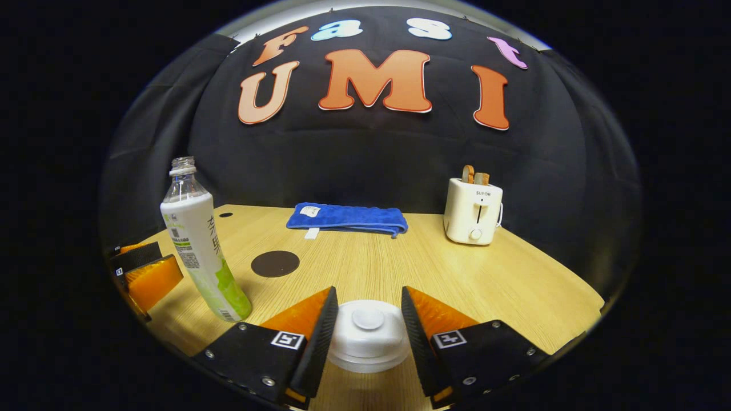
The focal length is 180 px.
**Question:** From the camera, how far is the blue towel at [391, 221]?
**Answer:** Looks like 54.2 centimeters.

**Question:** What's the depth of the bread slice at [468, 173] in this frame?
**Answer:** It's about 49.1 centimeters away.

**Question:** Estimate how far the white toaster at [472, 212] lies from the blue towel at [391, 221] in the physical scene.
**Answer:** The distance is about 23.7 centimeters.

